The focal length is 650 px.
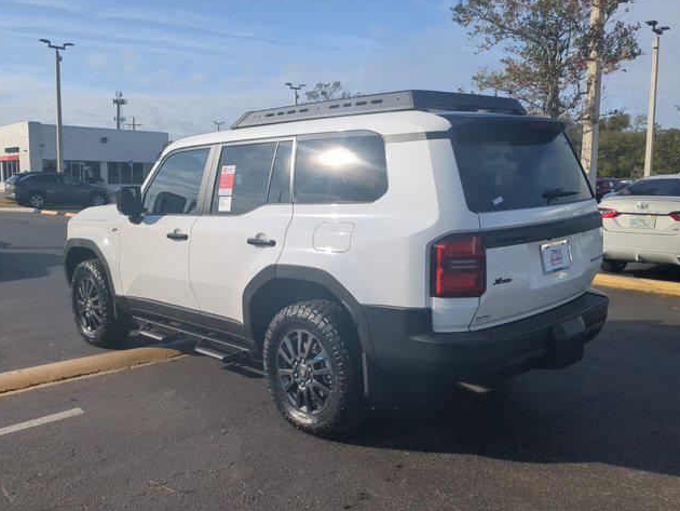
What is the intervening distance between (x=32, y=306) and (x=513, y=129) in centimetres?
621

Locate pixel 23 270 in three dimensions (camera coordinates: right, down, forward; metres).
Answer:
(-5.05, 0.24, 10.36)

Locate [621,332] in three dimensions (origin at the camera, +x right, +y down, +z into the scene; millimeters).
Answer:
(2775, 756, 6416)

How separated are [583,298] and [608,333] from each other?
2382mm

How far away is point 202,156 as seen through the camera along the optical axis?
490 centimetres

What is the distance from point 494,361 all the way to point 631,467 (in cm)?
100

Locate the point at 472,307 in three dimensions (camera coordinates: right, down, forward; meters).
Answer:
(0.68, 0.27, 3.34)

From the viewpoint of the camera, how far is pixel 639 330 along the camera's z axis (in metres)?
6.50

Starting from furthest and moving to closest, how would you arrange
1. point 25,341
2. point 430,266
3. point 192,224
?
point 25,341 > point 192,224 > point 430,266

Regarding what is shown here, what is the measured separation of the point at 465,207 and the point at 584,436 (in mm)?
1682

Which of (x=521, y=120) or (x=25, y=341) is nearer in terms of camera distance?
(x=521, y=120)

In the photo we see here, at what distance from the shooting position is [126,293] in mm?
5388

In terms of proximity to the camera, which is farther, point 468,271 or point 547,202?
point 547,202

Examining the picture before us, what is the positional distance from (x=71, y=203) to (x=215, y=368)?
2384 centimetres

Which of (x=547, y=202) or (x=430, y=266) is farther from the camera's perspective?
(x=547, y=202)

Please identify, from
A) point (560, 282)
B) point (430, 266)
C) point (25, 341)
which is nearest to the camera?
point (430, 266)

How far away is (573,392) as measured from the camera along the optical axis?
185 inches

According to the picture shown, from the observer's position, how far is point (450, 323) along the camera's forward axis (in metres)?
3.35

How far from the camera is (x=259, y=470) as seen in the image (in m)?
3.54

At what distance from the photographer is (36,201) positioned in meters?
26.0

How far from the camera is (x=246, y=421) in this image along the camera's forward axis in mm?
4206

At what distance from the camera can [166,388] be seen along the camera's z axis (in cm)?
487

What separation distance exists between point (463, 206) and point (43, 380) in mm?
3559
